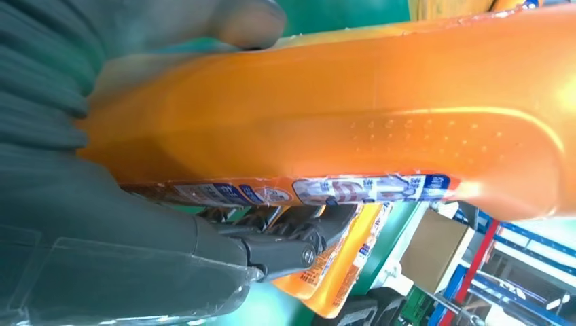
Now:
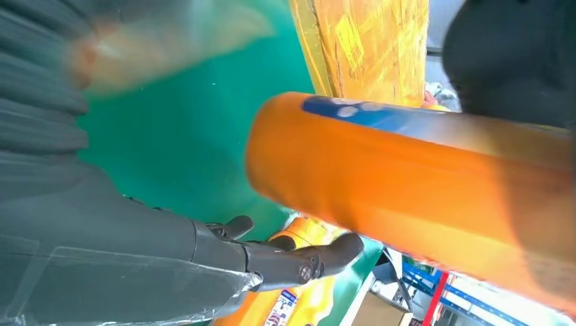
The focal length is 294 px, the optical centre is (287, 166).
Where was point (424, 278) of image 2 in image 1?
[479, 215]
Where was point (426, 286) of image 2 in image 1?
[478, 224]
